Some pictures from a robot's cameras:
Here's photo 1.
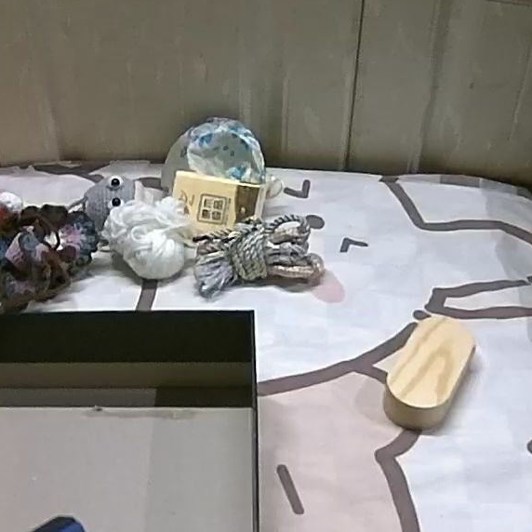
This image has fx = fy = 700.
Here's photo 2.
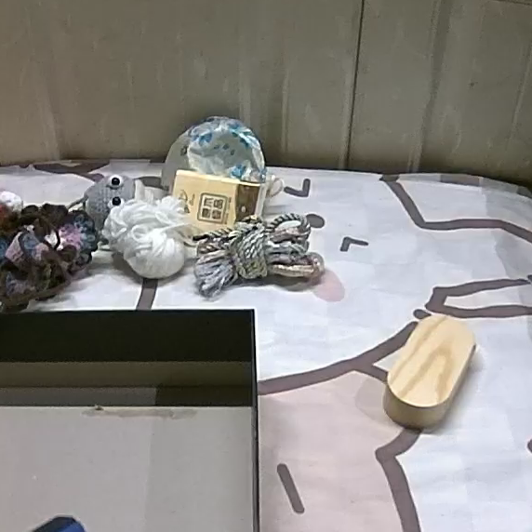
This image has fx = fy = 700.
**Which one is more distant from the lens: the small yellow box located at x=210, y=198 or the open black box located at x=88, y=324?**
the small yellow box

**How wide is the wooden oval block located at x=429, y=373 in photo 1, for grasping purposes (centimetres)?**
4.9 centimetres

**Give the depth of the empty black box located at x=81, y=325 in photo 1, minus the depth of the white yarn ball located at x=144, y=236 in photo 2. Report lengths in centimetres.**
-9.8 centimetres

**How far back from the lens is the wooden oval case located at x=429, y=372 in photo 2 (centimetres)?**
45.0 centimetres

